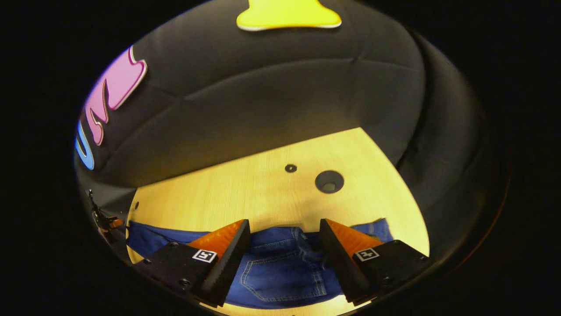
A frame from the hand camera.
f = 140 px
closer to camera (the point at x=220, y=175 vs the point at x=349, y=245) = point at x=349, y=245
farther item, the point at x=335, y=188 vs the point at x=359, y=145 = point at x=359, y=145
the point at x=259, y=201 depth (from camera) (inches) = 9
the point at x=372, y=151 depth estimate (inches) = 10
